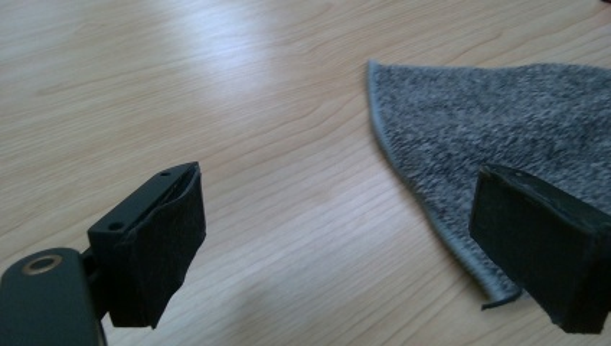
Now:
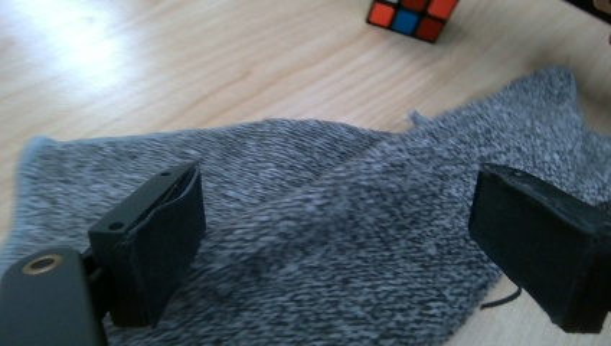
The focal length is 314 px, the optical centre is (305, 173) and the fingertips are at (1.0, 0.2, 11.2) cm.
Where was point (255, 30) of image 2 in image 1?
[499, 4]
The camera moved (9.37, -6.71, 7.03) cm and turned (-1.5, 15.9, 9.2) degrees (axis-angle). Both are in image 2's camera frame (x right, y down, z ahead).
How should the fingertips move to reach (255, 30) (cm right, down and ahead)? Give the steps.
In image 1: (499, 4)
Lens distortion: small
Without the rotation = (499, 4) rotated by (1.5, -15.9, -9.2) degrees = (370, -8)
Shift in x = 370 - 255 = 115 px
Pixels from centre = 370 - 305 = 65 px
Depth = (focal length * move right - pixels from centre * move ahead) / shift = (314 * 9.37 - 65 * 7.03) / 115 = (2942.18 - 456.95) / 115 = 2485.23 / 115 = 21.6 cm
Right of the camera = (x - centre x) * depth / focal length = (255 - 305) * 21.6 / 314 = -3.4 cm
Down from the camera = (y - centre y) * depth / focal length = (30 - 173) * 21.6 / 314 = -9.8 cm
From the fingertips = (right, down, depth) - fingertips = (-3.4, -9.8, 21.6) - (1.0, 0.2, 11.2) = (-4.4, -10.0, 10.4) cm
Between the fingers? no
